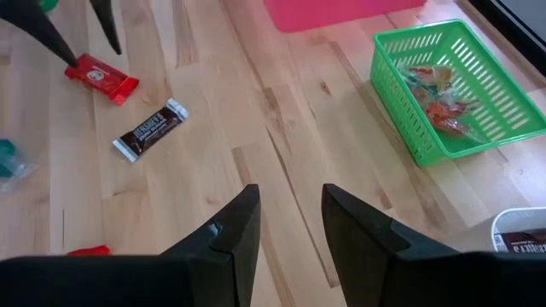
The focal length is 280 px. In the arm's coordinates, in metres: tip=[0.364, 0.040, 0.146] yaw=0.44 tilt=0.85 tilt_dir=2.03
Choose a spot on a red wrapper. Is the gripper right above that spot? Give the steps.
Red wrapper: pixel (99, 75)
Where the gripper would land: (287, 254)
Error right in the image ≈ -0.211 m
Error up in the image ≈ 0.190 m
Image right, in the arm's axes = (cos(yaw), sin(yaw)) = (cos(0.44), sin(0.44)) = (0.905, 0.426)
Image up, in the arm's axes = (-sin(yaw), cos(yaw)) = (-0.426, 0.905)
Move = error right · image right + error up · image up = -0.211 · (0.905, 0.426) + 0.190 · (-0.426, 0.905) = (-0.272, 0.082) m
Goal = tip + move = (0.364, 0.040) + (-0.272, 0.082) = (0.092, 0.122) m
Length of the move = √((-0.272)² + 0.082²) = 0.284 m
Lined up (within 0.02 m)? 0.284 ≥ 0.02, so no
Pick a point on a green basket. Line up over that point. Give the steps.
Green basket: pixel (507, 120)
Where the gripper would land: (287, 254)
Error right in the image ≈ 0.224 m
Error up in the image ≈ 0.124 m
Image right, in the arm's axes = (cos(yaw), sin(yaw)) = (cos(0.44), sin(0.44)) = (0.905, 0.426)
Image up, in the arm's axes = (-sin(yaw), cos(yaw)) = (-0.426, 0.905)
Move = error right · image right + error up · image up = 0.224 · (0.905, 0.426) + 0.124 · (-0.426, 0.905) = (0.150, 0.208) m
Goal = tip + move = (0.364, 0.040) + (0.150, 0.208) = (0.514, 0.248) m
Length of the move = √(0.150² + 0.208²) = 0.256 m
Lined up already (within 0.02 m)? 0.256 ≥ 0.02, so no
